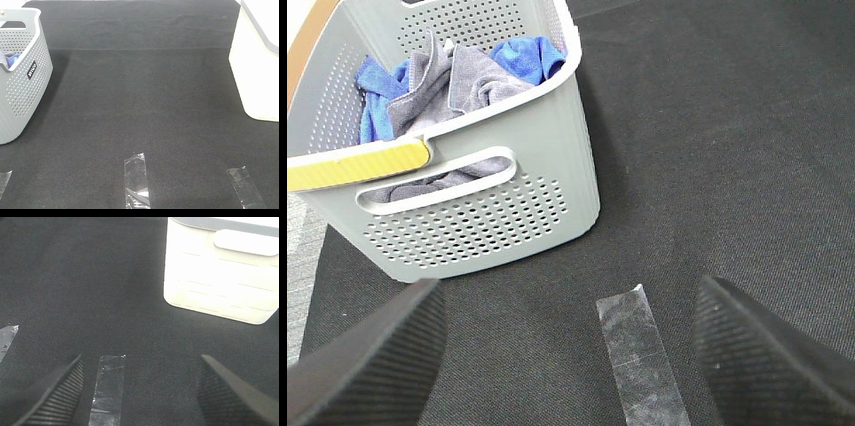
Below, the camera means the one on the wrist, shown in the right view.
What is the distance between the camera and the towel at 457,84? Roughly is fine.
46 cm
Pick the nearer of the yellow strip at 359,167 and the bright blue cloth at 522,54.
The yellow strip
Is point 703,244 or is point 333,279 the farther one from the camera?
Point 333,279
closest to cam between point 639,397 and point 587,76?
Point 639,397
